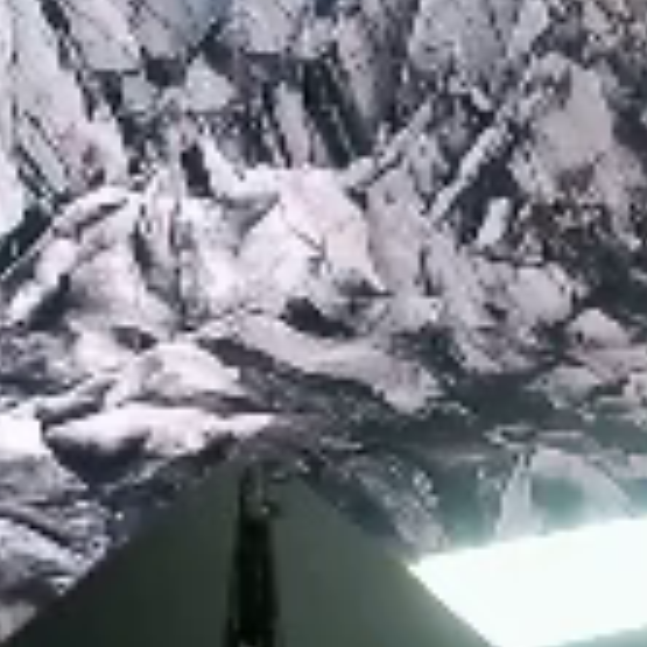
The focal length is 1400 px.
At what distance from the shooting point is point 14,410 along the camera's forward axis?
466mm

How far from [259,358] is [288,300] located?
0.025 m

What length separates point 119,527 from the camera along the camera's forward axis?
0.480 metres

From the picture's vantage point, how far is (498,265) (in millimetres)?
569

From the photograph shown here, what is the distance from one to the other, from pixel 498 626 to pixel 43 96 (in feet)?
0.863

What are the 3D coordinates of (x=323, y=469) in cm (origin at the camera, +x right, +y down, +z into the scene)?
(0.0, 5.4, 51.9)

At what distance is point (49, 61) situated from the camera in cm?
48.7

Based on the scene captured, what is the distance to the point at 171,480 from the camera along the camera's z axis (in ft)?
1.611

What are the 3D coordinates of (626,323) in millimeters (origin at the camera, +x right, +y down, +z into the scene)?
(126, 0, 595)

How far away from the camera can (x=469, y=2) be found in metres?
0.579

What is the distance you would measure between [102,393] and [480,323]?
0.162 m

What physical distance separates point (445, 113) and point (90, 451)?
20.2 centimetres

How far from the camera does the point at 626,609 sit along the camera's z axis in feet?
1.882

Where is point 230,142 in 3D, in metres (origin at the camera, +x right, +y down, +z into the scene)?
(-0.035, -0.067, 0.517)

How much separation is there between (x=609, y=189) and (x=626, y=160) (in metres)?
0.017

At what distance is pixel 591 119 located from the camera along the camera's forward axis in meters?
0.601

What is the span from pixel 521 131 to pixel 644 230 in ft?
0.234

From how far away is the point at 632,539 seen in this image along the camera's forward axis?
58.2 centimetres
